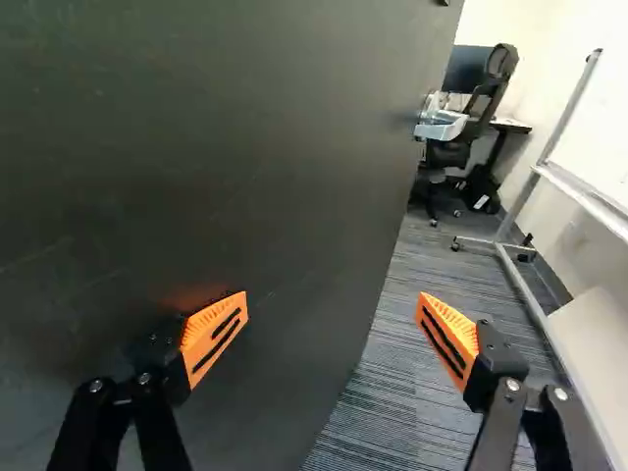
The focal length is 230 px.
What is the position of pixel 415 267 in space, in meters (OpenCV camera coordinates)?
(0.636, 0.149, 1.595)

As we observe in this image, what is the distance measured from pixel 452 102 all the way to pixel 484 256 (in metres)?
1.640

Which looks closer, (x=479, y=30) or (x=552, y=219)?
(x=552, y=219)

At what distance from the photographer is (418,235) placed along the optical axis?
1.912 meters

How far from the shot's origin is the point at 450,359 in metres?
0.133

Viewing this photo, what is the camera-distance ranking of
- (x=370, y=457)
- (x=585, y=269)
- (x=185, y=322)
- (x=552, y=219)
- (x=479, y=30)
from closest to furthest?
(x=185, y=322)
(x=370, y=457)
(x=585, y=269)
(x=552, y=219)
(x=479, y=30)

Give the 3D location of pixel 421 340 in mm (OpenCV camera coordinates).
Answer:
(491, 474, 1153)

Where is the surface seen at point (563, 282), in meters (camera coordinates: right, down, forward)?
(1.462, 0.222, 1.381)

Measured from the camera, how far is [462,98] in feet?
7.523

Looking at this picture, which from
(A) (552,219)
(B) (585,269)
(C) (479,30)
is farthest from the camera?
(C) (479,30)

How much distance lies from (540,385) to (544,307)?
1.847 ft

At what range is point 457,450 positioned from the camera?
31.97 inches

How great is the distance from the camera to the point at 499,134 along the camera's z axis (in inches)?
91.58

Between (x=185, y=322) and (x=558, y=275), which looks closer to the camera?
(x=185, y=322)

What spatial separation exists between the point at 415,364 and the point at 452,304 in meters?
0.482

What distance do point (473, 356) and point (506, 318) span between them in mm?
1542

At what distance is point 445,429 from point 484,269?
111.6cm

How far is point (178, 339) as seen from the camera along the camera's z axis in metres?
0.125

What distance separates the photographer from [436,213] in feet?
7.297

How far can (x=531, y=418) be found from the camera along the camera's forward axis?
0.323 feet

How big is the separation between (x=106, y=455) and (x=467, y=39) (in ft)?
10.607

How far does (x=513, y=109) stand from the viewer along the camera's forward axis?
231.1cm

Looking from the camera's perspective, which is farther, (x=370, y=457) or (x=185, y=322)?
(x=370, y=457)
